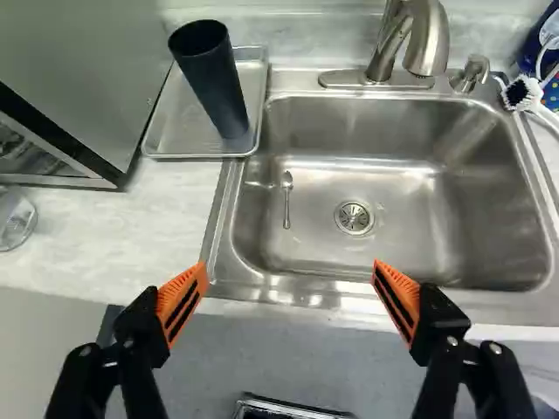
**Can the hand, opened 50 mm, get around the drain? Write 1 for yes and 0 for no.**
0

**Is the tap @ (422, 17) nearer the camera than the drain, or is it the reverse?**
The tap.

**How far back from the lens is the tray? No need to be exact.**
Approx. 447 mm.

